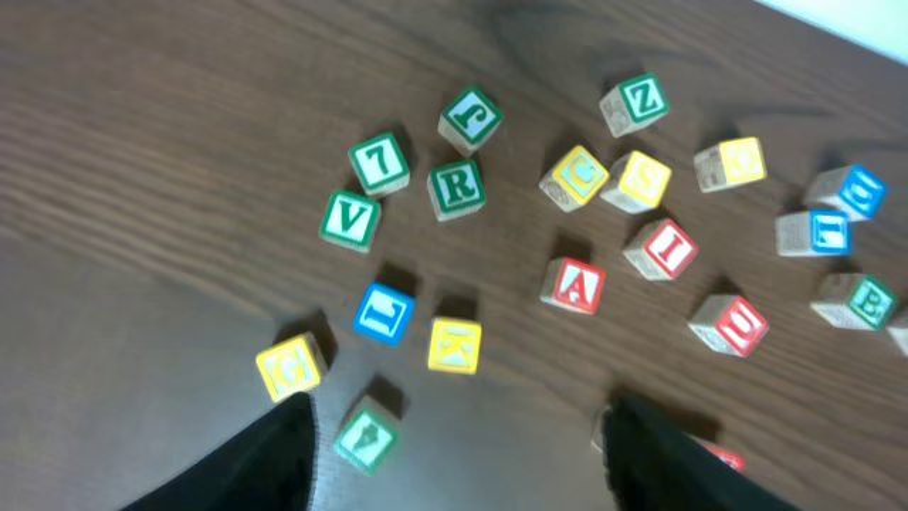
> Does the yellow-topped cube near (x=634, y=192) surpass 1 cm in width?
yes
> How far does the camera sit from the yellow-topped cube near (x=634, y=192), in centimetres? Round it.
30 cm
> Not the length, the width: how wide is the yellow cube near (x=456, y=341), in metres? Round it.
0.03 m
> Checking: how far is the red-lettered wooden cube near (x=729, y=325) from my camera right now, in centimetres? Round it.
31 cm
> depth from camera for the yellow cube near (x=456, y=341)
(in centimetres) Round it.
28 cm
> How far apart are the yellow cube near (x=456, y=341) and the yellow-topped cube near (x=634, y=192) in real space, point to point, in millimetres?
153 mm
